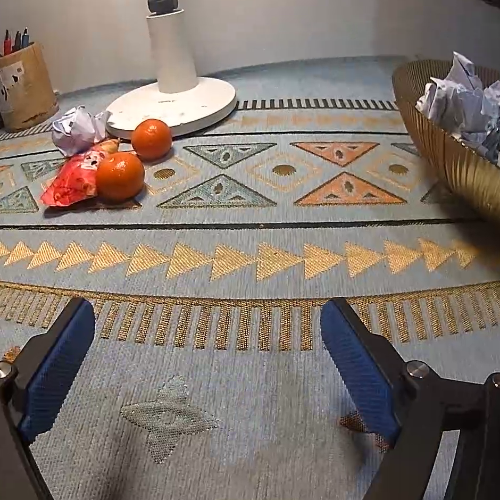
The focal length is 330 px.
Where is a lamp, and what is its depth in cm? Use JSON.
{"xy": [188, 101], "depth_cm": 35.5}
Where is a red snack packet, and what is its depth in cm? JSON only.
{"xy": [73, 185], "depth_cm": 25.1}
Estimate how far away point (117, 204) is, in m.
0.254
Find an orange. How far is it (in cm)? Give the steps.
Pixel: (152, 137)
Endpoints: (141, 123), (164, 156)
Apparent size = √((164 − 141)² + (156 − 123)²) = 40 px
Physical size ≈ 3.7 cm
Distance from the camera = focal length × physical size / apparent size = 330 × 3.7 / 40 = 30.5 cm
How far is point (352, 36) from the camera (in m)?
0.370
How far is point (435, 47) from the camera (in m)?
0.344
